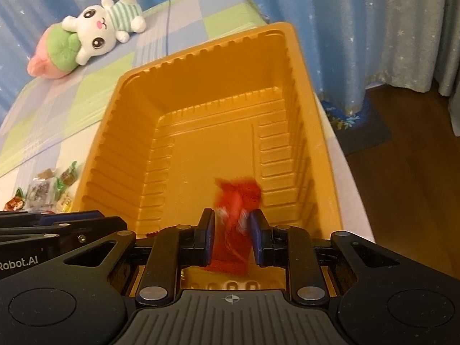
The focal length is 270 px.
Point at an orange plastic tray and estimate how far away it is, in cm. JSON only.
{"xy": [229, 107], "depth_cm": 30.3}
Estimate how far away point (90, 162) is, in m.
0.236
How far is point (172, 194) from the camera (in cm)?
26.2
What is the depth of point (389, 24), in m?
0.878
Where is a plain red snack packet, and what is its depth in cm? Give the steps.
Pixel: (239, 198)
Edges: (228, 273), (239, 180)
Size in pixels = sqrt((239 - 228)**2 + (273 - 180)**2) = 94 px
True size ~ 5.2 cm
Depth = focal length * true size / size in pixels = 270 * 5.2 / 94 = 14.9 cm
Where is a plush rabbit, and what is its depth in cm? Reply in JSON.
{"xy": [99, 26], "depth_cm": 49.3}
